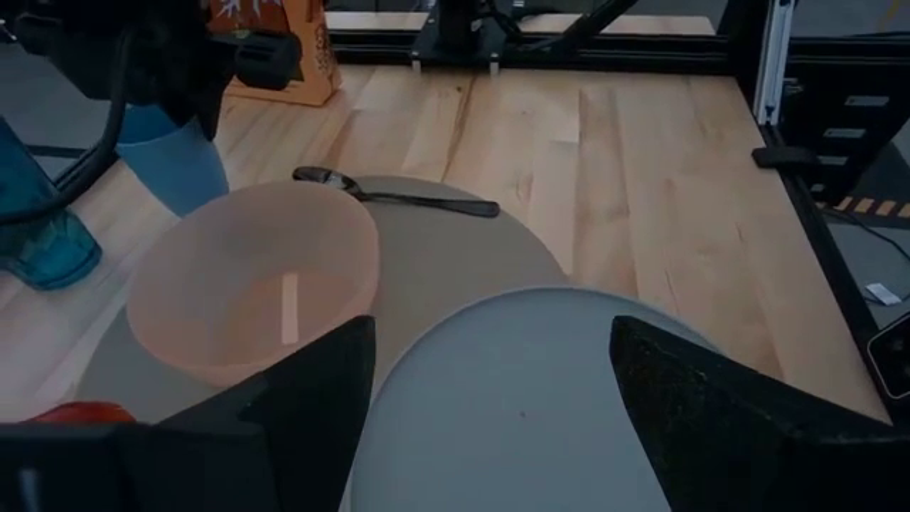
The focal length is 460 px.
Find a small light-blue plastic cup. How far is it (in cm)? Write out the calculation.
Pixel: (168, 154)
Edge pixels: (140, 181), (201, 131)
Apparent span = sqrt((201 - 140)^2 + (181 - 131)^2) = 79 px
Physical span ≈ 7.2 cm
Distance from the camera = focal length * physical span / apparent span = 460 * 7.2 / 79 = 41.9 cm
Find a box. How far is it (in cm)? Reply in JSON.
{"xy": [307, 84], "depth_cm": 57.9}
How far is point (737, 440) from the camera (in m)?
0.066
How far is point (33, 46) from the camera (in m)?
0.287
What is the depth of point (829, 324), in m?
0.347
